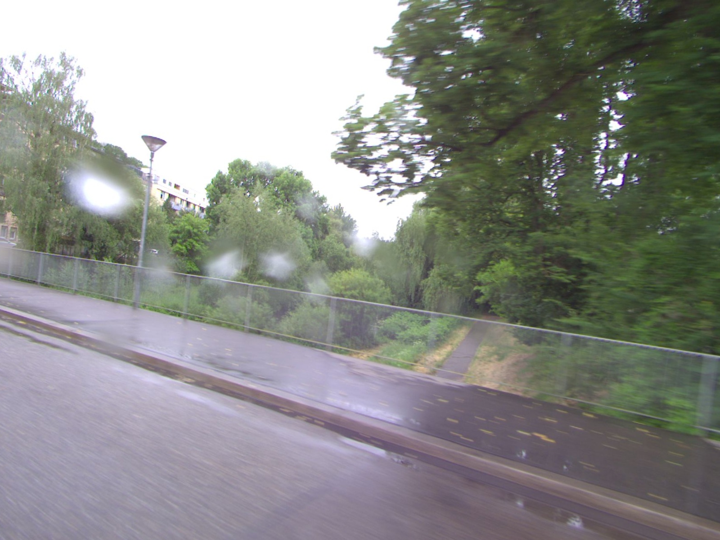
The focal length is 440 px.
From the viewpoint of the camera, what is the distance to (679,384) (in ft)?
23.9

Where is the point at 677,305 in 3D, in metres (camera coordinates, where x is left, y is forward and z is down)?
(-5.42, 7.95, 0.60)

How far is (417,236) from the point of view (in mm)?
56320

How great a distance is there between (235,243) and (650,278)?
46.1 metres

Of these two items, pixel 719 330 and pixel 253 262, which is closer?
pixel 719 330

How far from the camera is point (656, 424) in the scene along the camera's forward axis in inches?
276

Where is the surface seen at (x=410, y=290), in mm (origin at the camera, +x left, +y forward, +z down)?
(-6126, 55069, 2501)

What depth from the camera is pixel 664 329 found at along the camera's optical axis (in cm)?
802

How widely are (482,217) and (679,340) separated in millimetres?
17648

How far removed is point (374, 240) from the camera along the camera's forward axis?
55658mm

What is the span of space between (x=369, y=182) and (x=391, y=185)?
549 millimetres

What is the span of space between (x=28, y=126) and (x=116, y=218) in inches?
525

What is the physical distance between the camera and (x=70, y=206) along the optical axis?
38.1m

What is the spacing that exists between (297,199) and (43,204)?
42.7m

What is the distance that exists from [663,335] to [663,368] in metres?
0.83

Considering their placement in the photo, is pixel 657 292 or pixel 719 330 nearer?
pixel 719 330

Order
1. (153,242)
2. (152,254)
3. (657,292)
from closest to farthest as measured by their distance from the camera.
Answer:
1. (657,292)
2. (153,242)
3. (152,254)

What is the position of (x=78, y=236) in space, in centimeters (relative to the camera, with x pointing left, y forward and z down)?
(2645, 4029, -310)

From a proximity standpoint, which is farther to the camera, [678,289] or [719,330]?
[678,289]

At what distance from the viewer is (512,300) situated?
80.9 feet

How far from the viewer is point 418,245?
5415 cm

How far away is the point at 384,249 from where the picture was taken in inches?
2231

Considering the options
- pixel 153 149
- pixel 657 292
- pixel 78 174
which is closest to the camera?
pixel 657 292
